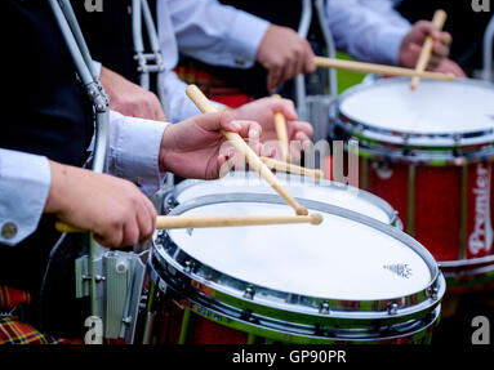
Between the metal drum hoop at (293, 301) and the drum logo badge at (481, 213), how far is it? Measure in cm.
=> Just about 84.2 cm.
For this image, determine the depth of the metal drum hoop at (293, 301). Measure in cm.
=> 132.0 cm, roughly.
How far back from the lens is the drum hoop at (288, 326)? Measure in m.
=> That's 1.321 m.
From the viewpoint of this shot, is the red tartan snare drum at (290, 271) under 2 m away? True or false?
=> true
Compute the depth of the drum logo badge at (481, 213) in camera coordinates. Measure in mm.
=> The depth is 2079 mm.
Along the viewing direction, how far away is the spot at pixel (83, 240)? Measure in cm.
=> The camera is 139.5 cm from the spot at pixel (83, 240).
